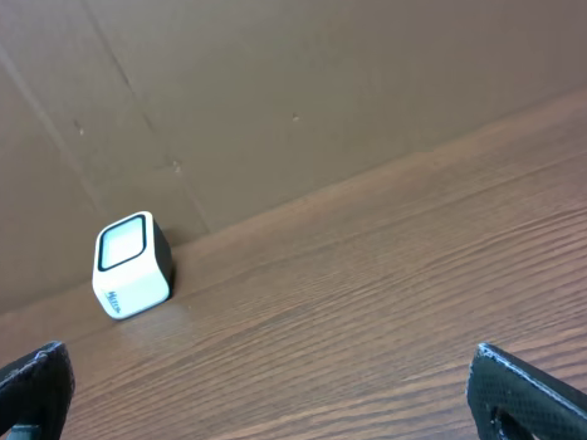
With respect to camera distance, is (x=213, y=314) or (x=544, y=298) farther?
(x=213, y=314)

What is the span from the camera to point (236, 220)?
2.161 feet

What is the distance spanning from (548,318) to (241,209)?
0.45m

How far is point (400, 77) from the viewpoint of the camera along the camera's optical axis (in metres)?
0.57

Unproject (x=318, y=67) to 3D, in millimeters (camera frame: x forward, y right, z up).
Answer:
(561, 34, 210)

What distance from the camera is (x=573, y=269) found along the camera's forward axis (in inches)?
12.94

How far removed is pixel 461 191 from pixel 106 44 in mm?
493

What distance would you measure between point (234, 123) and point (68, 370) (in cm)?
52.9

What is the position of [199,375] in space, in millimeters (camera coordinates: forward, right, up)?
(382, -90, -147)

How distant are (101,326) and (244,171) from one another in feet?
0.98

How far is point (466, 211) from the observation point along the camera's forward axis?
1.459 ft

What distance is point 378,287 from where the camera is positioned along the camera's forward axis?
39.6cm

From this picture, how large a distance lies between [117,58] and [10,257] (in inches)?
15.53

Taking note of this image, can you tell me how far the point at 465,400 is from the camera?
271mm

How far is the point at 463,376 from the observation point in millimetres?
286

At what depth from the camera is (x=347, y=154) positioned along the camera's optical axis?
620 mm

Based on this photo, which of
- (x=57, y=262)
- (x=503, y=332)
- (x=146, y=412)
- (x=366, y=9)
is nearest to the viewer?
(x=503, y=332)

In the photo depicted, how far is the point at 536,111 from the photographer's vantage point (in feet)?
1.92

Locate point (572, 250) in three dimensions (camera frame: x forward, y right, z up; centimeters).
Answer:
(34.5, 22.7, -2.5)

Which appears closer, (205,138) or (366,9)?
(366,9)

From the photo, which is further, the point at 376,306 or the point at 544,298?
the point at 376,306

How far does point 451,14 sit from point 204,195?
0.43 meters

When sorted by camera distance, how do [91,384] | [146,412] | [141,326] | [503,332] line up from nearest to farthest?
1. [503,332]
2. [146,412]
3. [91,384]
4. [141,326]
